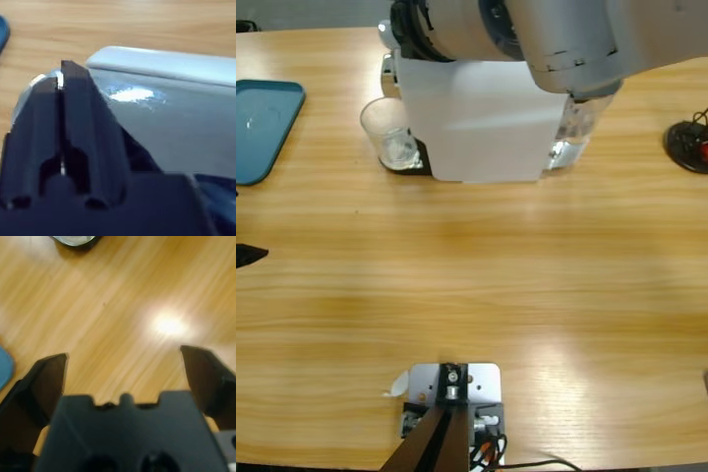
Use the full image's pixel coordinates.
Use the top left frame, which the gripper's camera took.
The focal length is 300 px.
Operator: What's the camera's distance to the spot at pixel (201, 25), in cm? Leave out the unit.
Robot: 34.9
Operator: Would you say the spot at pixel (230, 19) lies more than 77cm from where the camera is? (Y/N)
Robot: N
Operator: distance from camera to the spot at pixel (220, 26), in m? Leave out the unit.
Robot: 0.344
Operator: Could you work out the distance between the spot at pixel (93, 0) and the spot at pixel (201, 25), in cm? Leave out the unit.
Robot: 14.0
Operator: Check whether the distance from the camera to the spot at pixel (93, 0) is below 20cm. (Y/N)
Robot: N
